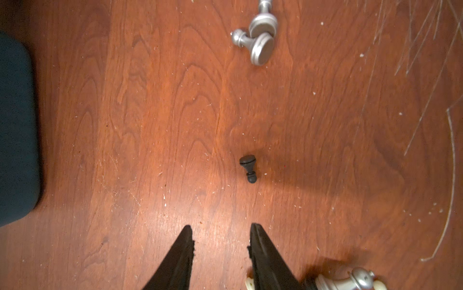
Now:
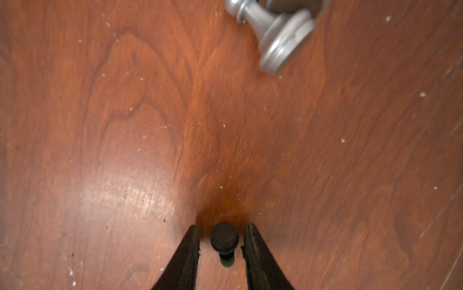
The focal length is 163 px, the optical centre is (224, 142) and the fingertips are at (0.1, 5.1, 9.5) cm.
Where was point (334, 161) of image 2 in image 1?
[312, 107]
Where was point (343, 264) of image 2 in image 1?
[342, 183]
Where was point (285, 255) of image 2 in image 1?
[293, 178]
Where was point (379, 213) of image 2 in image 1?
[358, 138]
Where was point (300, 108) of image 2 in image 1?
[281, 80]
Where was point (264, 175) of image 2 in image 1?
[268, 122]
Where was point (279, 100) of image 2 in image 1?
[269, 78]
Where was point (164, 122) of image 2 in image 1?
[209, 102]
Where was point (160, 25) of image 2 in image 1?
[205, 58]
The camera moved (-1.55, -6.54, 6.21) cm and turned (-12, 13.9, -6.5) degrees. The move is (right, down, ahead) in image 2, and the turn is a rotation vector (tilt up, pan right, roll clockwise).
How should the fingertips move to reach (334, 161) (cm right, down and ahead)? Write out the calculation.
In image 1: (312, 107)
Lens distortion: small
Corrected for the turn = (312, 107) rotated by (12, -13.9, 6.5) degrees = (275, 82)
Parallax in y = 82 - 161 = -79 px
Pixels from centre = 82 - 142 = -60 px
Depth = (focal length * move down - pixels from centre * move ahead) / parallax = (163 * (-6.54) - (-60) * 6.21) / (-79) = (-1066.02 - (-372.6)) / (-79) = -693.42 / (-79) = 8.8 cm
Right of the camera = (x - centre x) * depth / focal length = (334 - 224) * 8.8 / 163 = 5.9 cm
Down from the camera = (y - centre y) * depth / focal length = (161 - 142) * 8.8 / 163 = 1.0 cm
Offset = (right, down, depth) - fingertips = (5.9, 1.0, 8.8) - (0.1, 5.1, 9.5) = (5.8, -4.1, -0.7) cm
Would the fingertips close on that exact spot? no
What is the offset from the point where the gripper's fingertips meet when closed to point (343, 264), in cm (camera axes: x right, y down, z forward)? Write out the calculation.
In image 1: (342, 183)
Lens distortion: small
Corrected for the turn = (342, 183) rotated by (12, -13.9, 6.5) degrees = (285, 154)
Parallax in y = 154 - 264 = -110 px
Pixels from centre = 154 - 142 = 12 px
Depth = (focal length * move down - pixels from centre * move ahead) / parallax = (163 * (-6.54) - 12 * 6.21) / (-110) = (-1066.02 - 74.52) / (-110) = -1140.54 / (-110) = 10.4 cm
Right of the camera ~ 7.7 cm
Down from the camera ~ 7.2 cm
Offset = (right, down, depth) - fingertips = (7.7, 7.2, 10.4) - (0.1, 5.1, 9.5) = (7.6, 2.1, 0.9) cm
Would the fingertips close on that exact spot? no
